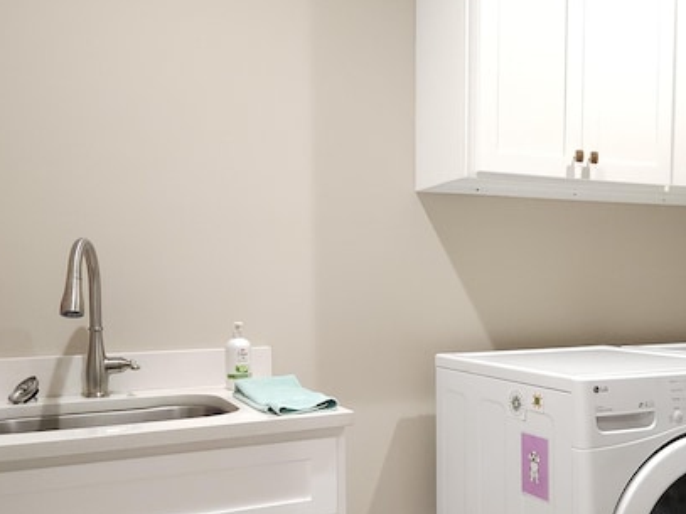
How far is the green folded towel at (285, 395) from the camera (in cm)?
166.9
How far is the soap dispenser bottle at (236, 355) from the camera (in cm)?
187.4
